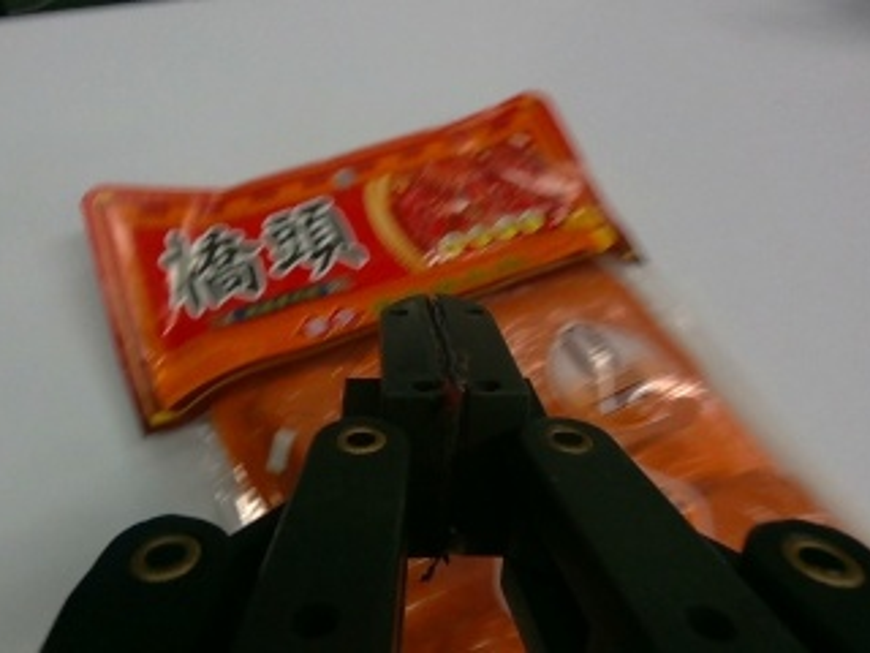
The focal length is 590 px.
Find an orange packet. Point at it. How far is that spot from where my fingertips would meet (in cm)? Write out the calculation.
Where the fingertips would meet: at (426, 366), depth ≈ 11.4 cm
Orange packet: at (254, 270), depth ≈ 19.9 cm
Forward = object depth - fingertip depth = 19.9 - 11.4 = 8.5 cm
Right of the fingertips ≈ -5.0 cm
Down from the fingertips ≈ -2.6 cm
Total distance = sqrt(forward^2 + right^2 + down^2) = sqrt(8.5^2 + (-5.0)^2 + (-2.6)^2) = 10.2 cm
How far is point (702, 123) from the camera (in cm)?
29.6
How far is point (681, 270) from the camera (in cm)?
23.0
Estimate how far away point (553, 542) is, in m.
0.061
